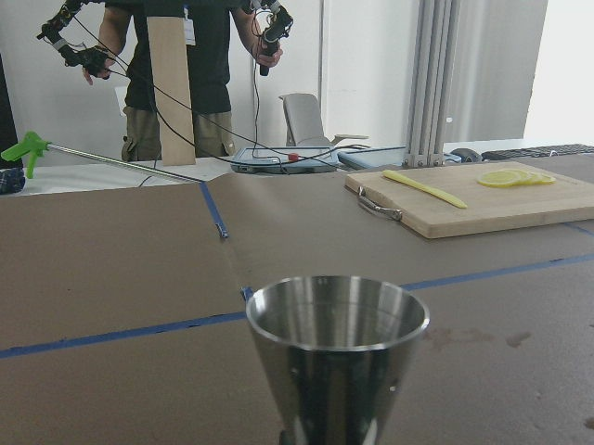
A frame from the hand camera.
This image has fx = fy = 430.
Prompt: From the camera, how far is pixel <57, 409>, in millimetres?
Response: 244 millimetres.

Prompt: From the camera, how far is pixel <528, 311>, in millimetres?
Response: 339 millimetres.

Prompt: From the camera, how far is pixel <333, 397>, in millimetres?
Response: 156 millimetres.

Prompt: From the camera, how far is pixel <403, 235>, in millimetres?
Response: 487 millimetres.

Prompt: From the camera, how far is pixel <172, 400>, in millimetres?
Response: 252 millimetres.

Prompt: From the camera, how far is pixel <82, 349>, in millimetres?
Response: 295 millimetres.

